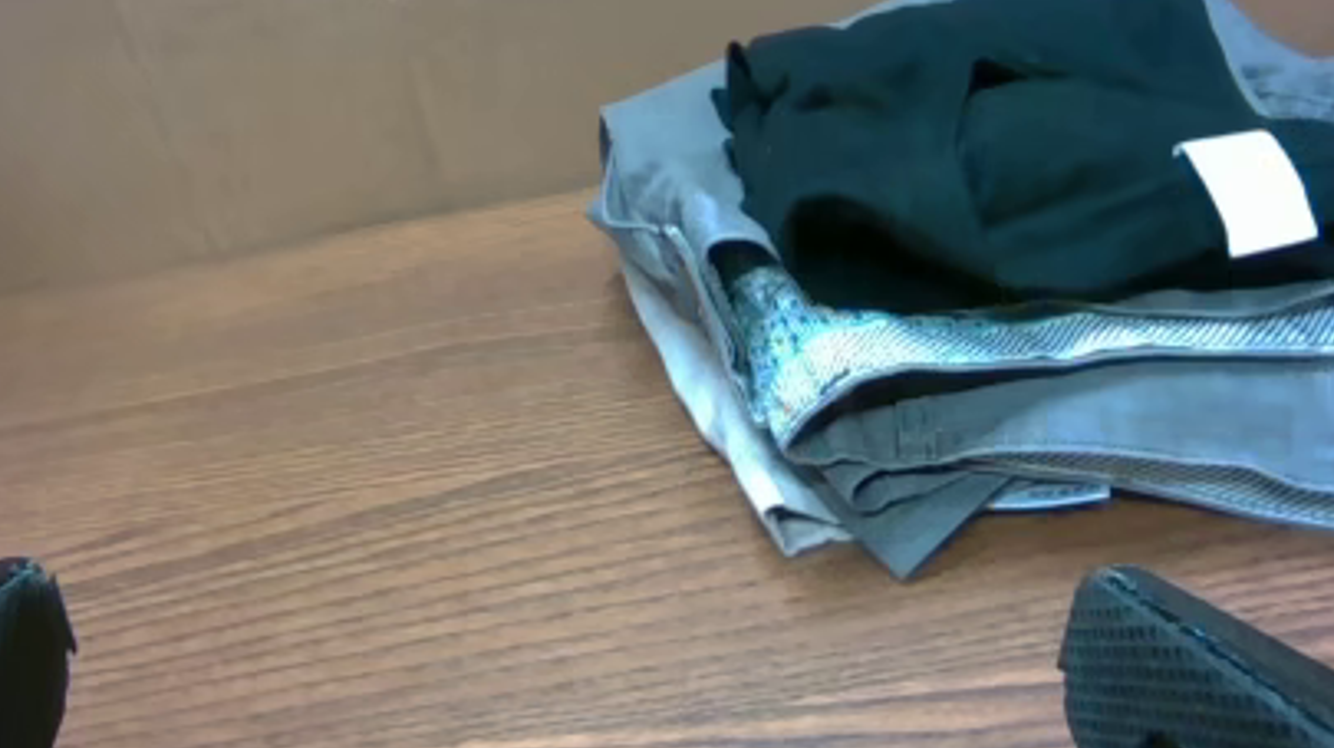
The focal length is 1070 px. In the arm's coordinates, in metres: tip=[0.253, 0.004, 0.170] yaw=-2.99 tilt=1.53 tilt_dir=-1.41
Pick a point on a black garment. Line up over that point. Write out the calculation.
Black garment: at (956, 130)
Going straight down, the gripper lands: below the picture
Offset right in the picture ≈ 0.111 m
Offset up in the picture ≈ 0.253 m
Picture right, in the arm's axes = (cos(yaw), sin(yaw)) = (cos(-2.99), sin(-2.99)) = (-0.989, -0.151)
Picture up, in the arm's axes = (-sin(yaw), cos(yaw)) = (0.151, -0.989)
Move = offset right × picture right + offset up × picture up = 0.111 × (-0.989, -0.151) + 0.253 × (0.151, -0.989) = (-0.072, -0.267) m
Target = tip + move = (0.253, 0.004) + (-0.072, -0.267) = (0.181, -0.263) m
Distance to move = √((-0.072)² + (-0.267)²) = 0.277 m
Already lined up (within 0.02 m)? 0.277 ≥ 0.02, so no
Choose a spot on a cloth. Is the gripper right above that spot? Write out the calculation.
Cloth: at (663, 205)
Going straight down, the gripper lands: below the picture
Offset right in the picture ≈ 0.014 m
Offset up in the picture ≈ 0.273 m
Picture right, in the arm's axes = (cos(yaw), sin(yaw)) = (cos(-2.99), sin(-2.99)) = (-0.989, -0.151)
Picture up, in the arm's axes = (-sin(yaw), cos(yaw)) = (0.151, -0.989)
Move = offset right × picture right + offset up × picture up = 0.014 × (-0.989, -0.151) + 0.273 × (0.151, -0.989) = (0.027, -0.272) m
Target = tip + move = (0.253, 0.004) + (0.027, -0.272) = (0.280, -0.268) m
Distance to move = √(0.027² + (-0.272)²) = 0.273 m
Lined up (within 0.02 m)? 0.273 ≥ 0.02, so no
